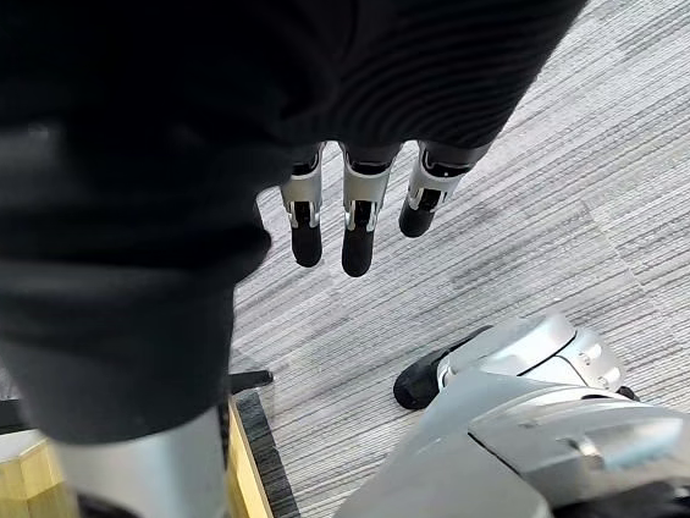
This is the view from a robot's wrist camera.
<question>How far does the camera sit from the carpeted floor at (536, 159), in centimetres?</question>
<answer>54.6 cm</answer>
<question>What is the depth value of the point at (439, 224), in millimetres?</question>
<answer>579 mm</answer>
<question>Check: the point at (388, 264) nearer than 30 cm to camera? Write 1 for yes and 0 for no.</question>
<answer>0</answer>
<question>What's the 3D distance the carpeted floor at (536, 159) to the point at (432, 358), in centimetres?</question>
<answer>32.0 cm</answer>
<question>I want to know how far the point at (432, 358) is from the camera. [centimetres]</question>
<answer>52.8 cm</answer>
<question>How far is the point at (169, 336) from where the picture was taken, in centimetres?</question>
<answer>4.7 cm</answer>
